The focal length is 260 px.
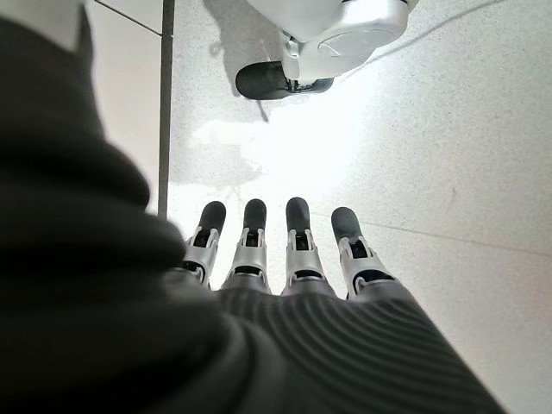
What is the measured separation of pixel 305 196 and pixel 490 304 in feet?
1.709

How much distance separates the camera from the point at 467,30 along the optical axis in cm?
43.2

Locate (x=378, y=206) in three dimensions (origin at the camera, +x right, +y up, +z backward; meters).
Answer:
(0.279, 0.006, -0.569)

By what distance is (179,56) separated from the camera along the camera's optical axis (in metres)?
0.499

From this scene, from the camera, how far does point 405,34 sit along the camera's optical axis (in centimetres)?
44.9

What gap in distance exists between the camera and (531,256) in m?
0.553

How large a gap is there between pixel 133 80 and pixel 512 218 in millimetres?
768

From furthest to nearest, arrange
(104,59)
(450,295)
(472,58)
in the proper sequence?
(450,295) > (472,58) > (104,59)

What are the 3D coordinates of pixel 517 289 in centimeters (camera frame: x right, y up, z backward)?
(62.1, -18.8, -58.4)

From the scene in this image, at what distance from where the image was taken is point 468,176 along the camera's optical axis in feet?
1.696

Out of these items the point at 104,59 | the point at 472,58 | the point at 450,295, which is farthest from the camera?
the point at 450,295

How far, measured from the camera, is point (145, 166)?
434 mm

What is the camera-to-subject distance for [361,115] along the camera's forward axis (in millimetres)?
511

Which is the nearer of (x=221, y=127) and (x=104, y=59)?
(x=104, y=59)

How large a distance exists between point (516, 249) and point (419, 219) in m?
0.225

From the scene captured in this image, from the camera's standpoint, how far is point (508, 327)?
2.033 feet

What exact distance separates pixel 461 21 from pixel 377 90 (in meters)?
0.167

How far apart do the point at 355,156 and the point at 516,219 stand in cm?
36.7

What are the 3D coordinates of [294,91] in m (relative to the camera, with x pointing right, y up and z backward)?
(0.078, 0.222, -0.481)

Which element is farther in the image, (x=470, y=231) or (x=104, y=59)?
(x=470, y=231)

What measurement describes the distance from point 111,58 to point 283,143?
335 millimetres

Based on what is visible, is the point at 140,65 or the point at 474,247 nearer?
the point at 140,65

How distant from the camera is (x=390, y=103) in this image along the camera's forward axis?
0.495 metres
